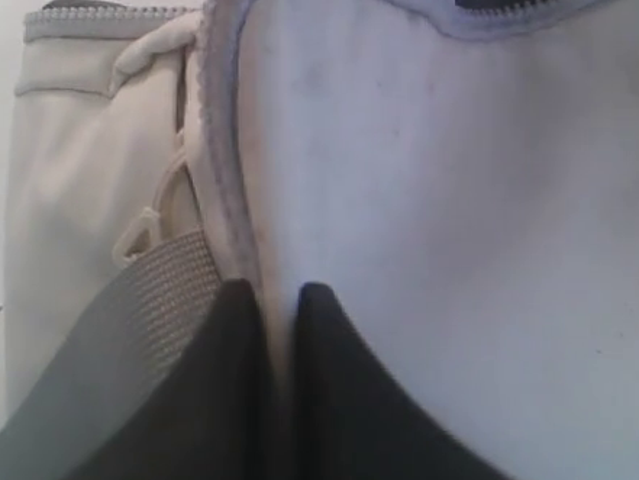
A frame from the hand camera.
Pixel (244, 338) lies at roughly 9.8cm from the camera.
The straight-line distance between pixel (244, 338) and pixel (349, 412) is 2.2cm.
The distance from the camera to pixel (174, 414) is 8.1cm.
The z-distance from the camera to pixel (226, 444) is 7.6cm.
In this image, the depth of pixel (209, 434) is roughly 7.7cm.
The actual distance between pixel (438, 440) and pixel (209, 434) is close to 2.4cm.
The distance from the camera to pixel (438, 440) is 7.9cm.
